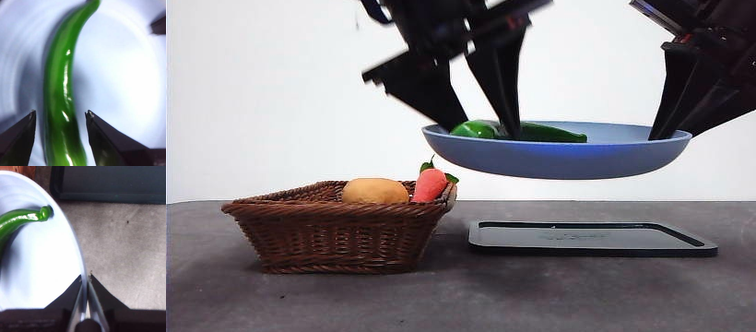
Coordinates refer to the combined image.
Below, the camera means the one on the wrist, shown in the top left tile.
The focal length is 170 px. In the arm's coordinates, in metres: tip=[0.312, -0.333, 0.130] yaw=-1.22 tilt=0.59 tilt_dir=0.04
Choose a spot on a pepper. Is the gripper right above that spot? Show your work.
Pepper: at (65, 65)
Spot straight below the gripper: (55, 116)
Error right in the picture ≈ 0.008 m
Error up in the picture ≈ 0.049 m
Picture right, in the arm's axes = (cos(yaw), sin(yaw)) = (cos(-1.22), sin(-1.22)) = (0.344, -0.939)
Picture up, in the arm's axes = (-sin(yaw), cos(yaw)) = (0.939, 0.344)
Move = error right * picture right + error up * picture up = 0.008 * (0.344, -0.939) + 0.049 * (0.939, 0.344) = (0.049, 0.009) m
Goal = tip + move = (0.312, -0.333) + (0.049, 0.009) = (0.361, -0.324) m
Length of the move = sqrt(0.049^2 + 0.009^2) = 0.050 m
Lined up (within 0.02 m)? 0.050 >= 0.02, so no
